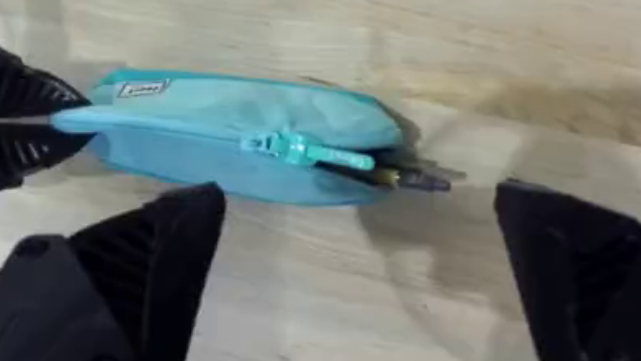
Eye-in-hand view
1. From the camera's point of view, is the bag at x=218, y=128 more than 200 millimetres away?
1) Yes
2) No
1
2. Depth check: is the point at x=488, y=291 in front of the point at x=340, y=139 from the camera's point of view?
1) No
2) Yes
1
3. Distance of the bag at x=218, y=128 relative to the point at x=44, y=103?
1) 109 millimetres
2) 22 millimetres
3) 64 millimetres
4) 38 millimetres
1
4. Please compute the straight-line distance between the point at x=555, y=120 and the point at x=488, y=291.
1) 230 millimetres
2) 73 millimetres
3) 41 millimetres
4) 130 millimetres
4
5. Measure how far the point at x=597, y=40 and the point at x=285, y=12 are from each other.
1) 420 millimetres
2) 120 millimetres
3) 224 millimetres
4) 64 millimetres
3
